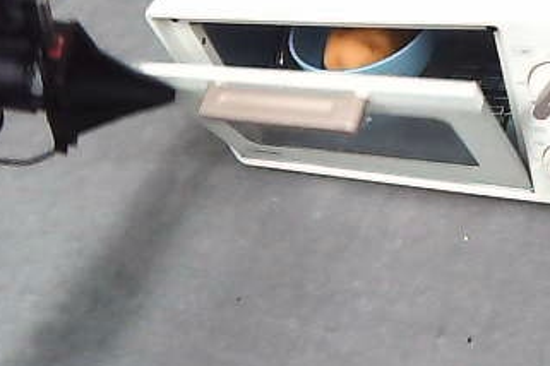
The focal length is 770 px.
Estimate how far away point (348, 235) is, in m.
0.683
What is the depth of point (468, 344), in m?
0.584
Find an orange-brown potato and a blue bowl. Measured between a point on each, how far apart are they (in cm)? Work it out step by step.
Orange-brown potato: at (350, 45), depth ≈ 56.2 cm
Blue bowl: at (412, 57), depth ≈ 55.2 cm
Difference across the image ≈ 4.6 cm
Depth difference = 56.2 - 55.2 = 1.0 cm
Straight-line distance = sqrt(difference across the image^2 + depth difference^2) = sqrt(4.6^2 + 1.0^2) = 4.7 cm
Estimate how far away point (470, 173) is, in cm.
62.2
